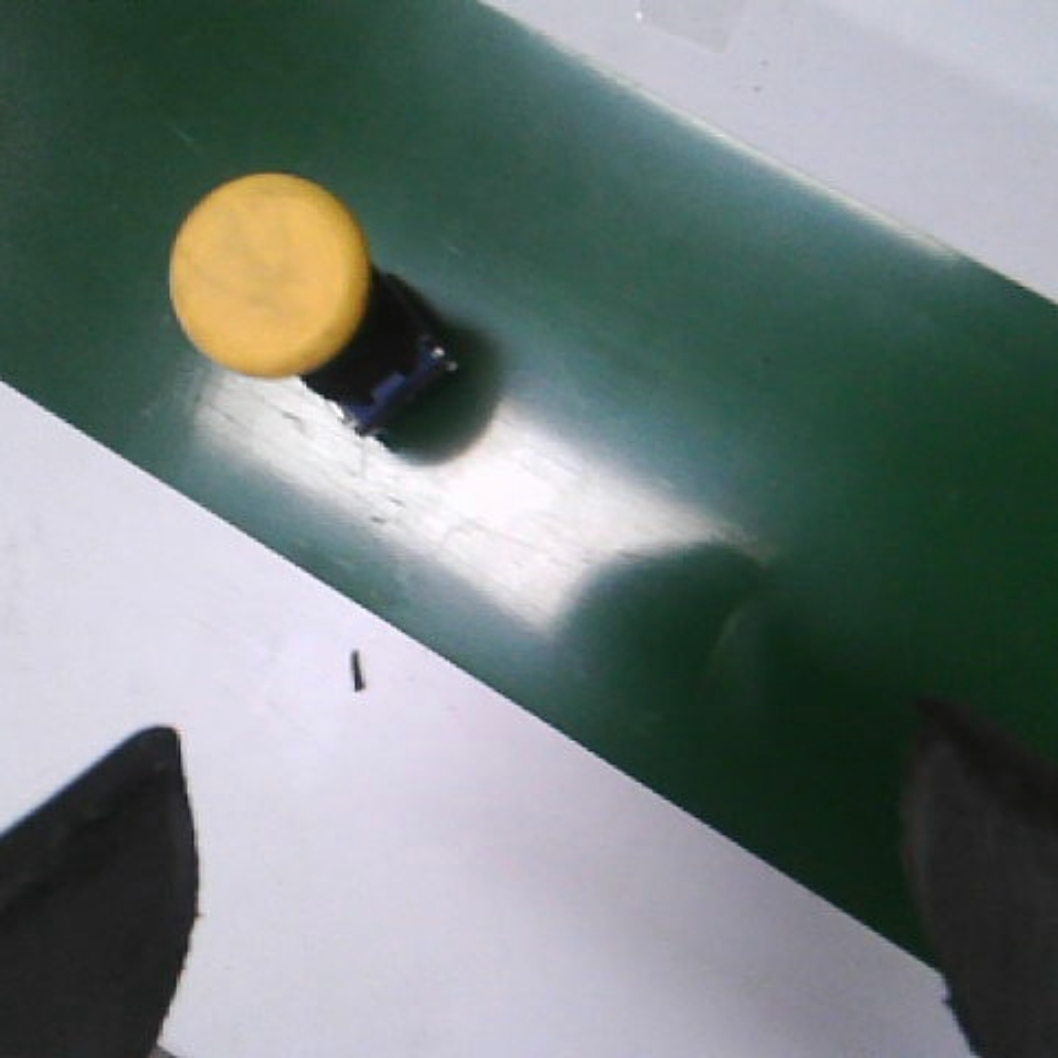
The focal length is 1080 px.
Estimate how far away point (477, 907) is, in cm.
33.2
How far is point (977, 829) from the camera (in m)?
0.099
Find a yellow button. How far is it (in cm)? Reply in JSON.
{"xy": [270, 263], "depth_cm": 17.8}
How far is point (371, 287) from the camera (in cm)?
18.3
